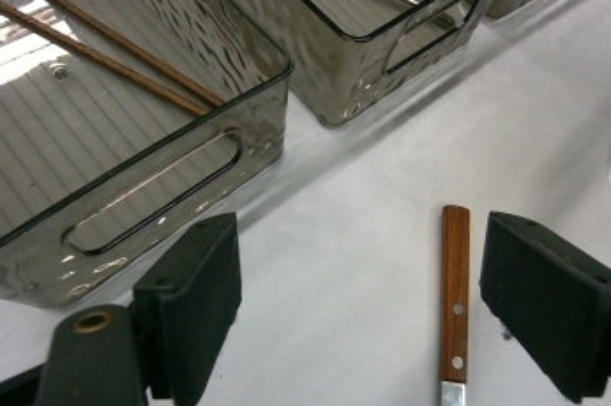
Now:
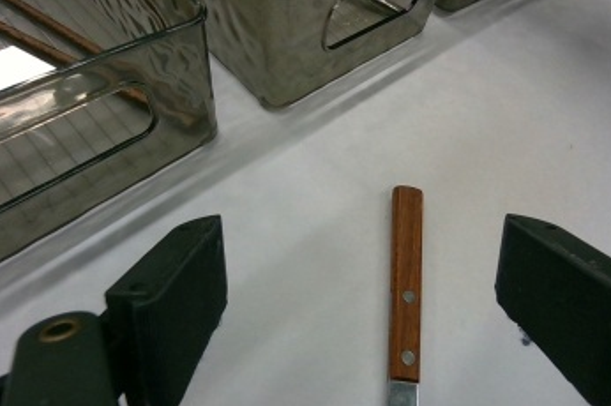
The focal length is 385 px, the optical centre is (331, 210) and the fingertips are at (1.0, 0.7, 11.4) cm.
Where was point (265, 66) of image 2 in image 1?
[330, 93]
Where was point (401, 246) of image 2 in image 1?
[451, 262]
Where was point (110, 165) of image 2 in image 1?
[199, 194]
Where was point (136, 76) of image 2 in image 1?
[231, 125]
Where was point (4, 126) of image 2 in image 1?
[132, 181]
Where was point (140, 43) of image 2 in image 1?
[240, 100]
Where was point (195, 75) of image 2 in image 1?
[273, 113]
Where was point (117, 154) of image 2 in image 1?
[207, 185]
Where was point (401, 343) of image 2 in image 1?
[452, 350]
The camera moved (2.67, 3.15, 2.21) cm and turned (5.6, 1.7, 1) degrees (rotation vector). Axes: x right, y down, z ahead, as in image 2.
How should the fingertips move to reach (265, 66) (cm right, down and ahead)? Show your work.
In image 1: (330, 93)
Lens distortion: small
Without the rotation = (330, 93) rotated by (-5.6, -1.7, -1) degrees = (317, 133)
Shift in y = 133 - 66 = 67 px
Pixels from centre = 133 - 210 = -77 px
Depth = (focal length × move down - pixels from centre × move ahead) / shift = (385 × 3.15 - (-77) × 2.21) / 67 = (1212.75 - (-170.17)) / 67 = 1382.92 / 67 = 20.6 cm
Right of the camera = (x - centre x) × depth / focal length = (265 - 331) × 20.6 / 385 = -3.5 cm
Down from the camera = (y - centre y) × depth / focal length = (66 - 210) × 20.6 / 385 = -7.7 cm
From the fingertips = (right, down, depth) - fingertips = (-3.5, -7.7, 20.6) - (1.0, 0.7, 11.4) = (-4.5, -8.4, 9.2) cm
Would closing now pinch that exact spot? no
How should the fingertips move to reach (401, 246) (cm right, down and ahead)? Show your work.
In image 1: (451, 262)
Lens distortion: small
Without the rotation = (451, 262) rotated by (-5.6, -1.7, -1) degrees = (442, 298)
Shift in y = 298 - 246 = 52 px
Pixels from centre = 298 - 210 = 88 px
Depth = (focal length × move down - pixels from centre × move ahead) / shift = (385 × 3.15 - 88 × 2.21) / 52 = (1212.75 - 194.48) / 52 = 1018.27 / 52 = 19.6 cm
Right of the camera = (x - centre x) × depth / focal length = (401 - 331) × 19.6 / 385 = 3.6 cm
Down from the camera = (y - centre y) × depth / focal length = (246 - 210) × 19.6 / 385 = 1.8 cm
From the fingertips = (right, down, depth) - fingertips = (3.6, 1.8, 19.6) - (1.0, 0.7, 11.4) = (2.6, 1.1, 8.2) cm
Would closing now pinch that exact spot? no
